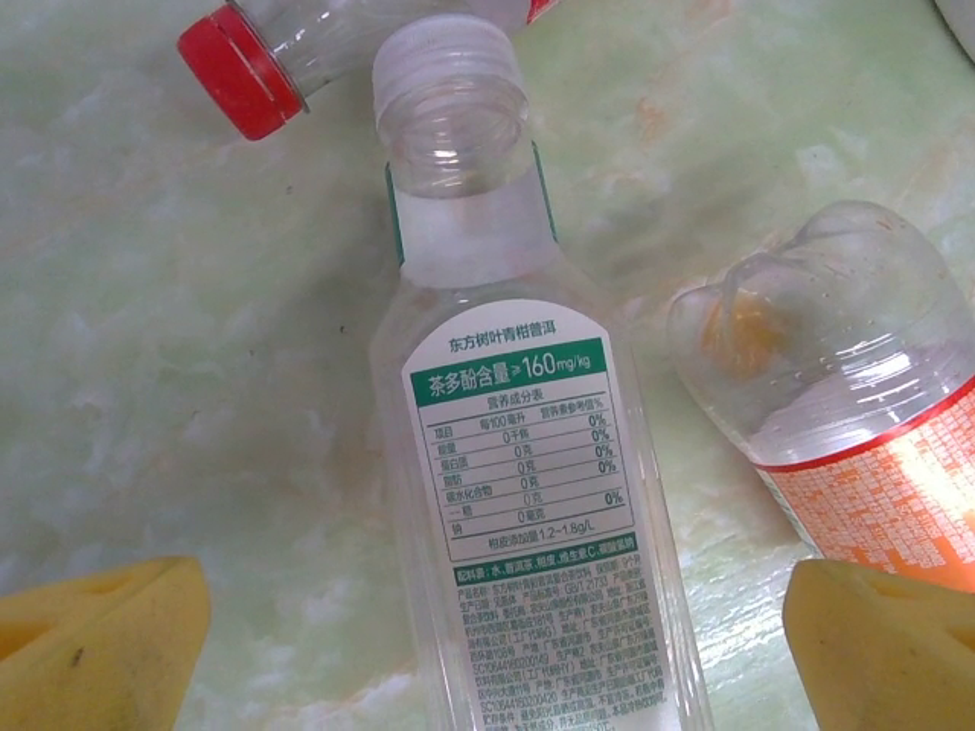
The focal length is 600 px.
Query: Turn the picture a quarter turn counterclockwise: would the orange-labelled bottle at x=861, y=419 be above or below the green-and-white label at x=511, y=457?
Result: above
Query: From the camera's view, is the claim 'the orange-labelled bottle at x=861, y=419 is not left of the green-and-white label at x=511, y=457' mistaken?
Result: no
